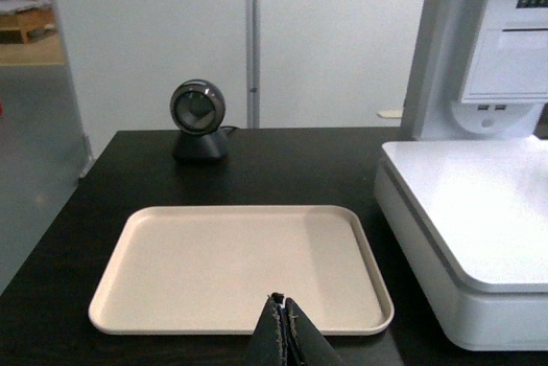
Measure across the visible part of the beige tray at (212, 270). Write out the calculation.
Real span ≈ 30.0 cm
Endpoints: (105, 270), (378, 270)
Span in the image = 378 - 105 = 273 px
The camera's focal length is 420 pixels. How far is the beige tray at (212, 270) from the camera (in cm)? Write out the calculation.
Distance = focal length · real span / span in the image = 420 · 30.0 / 273 = 46.2 cm
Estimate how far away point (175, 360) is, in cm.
38.0
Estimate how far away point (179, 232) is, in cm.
54.8
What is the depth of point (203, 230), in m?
0.552
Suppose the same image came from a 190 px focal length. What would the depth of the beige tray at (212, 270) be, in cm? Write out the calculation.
Distance = focal length · real span / span in the image = 190 · 30.0 / 273 = 20.9 cm
